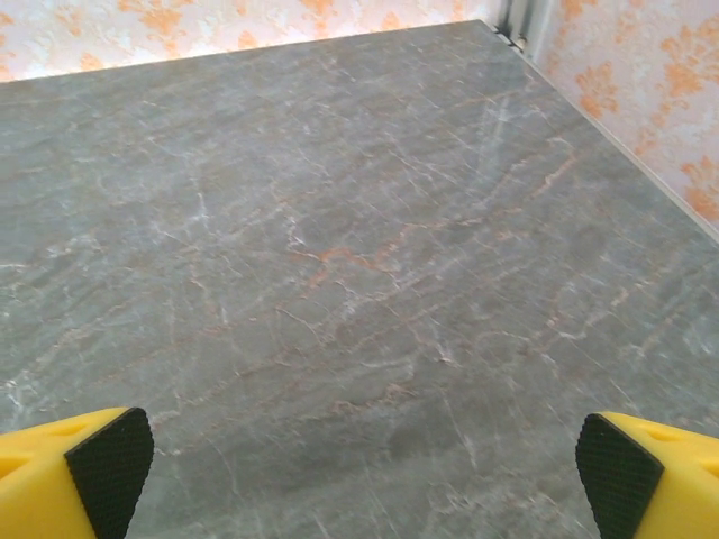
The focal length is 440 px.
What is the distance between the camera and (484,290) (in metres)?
0.221

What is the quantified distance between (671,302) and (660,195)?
0.274 ft

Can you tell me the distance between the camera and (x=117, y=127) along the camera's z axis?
1.045 ft

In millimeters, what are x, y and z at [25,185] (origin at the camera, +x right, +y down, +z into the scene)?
(-216, -51, 278)

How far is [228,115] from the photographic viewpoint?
0.326 m

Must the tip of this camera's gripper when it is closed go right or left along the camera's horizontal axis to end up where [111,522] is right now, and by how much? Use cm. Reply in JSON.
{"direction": "left", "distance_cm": 4.8}

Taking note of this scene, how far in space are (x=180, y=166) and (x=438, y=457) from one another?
23.6 centimetres

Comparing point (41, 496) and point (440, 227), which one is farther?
point (440, 227)

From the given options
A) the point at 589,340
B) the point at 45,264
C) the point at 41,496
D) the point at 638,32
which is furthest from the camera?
the point at 638,32

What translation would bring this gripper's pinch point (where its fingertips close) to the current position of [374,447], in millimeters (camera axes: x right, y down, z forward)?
(4, 37, 80)

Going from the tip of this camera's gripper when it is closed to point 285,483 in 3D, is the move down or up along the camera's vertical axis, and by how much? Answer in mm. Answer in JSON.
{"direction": "down", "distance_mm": 47}

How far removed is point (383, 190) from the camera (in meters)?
0.270

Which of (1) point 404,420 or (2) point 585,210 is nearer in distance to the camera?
(1) point 404,420

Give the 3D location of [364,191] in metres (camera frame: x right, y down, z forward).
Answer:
(0.000, -0.046, 0.270)

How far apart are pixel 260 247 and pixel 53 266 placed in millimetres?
111

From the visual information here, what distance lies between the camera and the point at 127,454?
8.5 cm

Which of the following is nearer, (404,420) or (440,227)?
(404,420)

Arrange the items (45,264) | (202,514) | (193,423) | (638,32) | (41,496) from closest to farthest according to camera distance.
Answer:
(41,496) → (202,514) → (193,423) → (45,264) → (638,32)

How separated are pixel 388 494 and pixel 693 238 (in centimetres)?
21.7

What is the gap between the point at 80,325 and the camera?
0.692 ft

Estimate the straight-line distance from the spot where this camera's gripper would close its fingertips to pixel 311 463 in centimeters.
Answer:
8.9

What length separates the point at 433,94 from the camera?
0.341 metres

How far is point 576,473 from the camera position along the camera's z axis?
16.6 cm

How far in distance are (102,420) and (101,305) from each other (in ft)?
0.522

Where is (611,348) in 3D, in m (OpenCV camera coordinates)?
(0.113, 0.038, 0.199)

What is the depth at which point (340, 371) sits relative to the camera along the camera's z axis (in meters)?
0.194

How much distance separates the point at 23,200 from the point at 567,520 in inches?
13.11
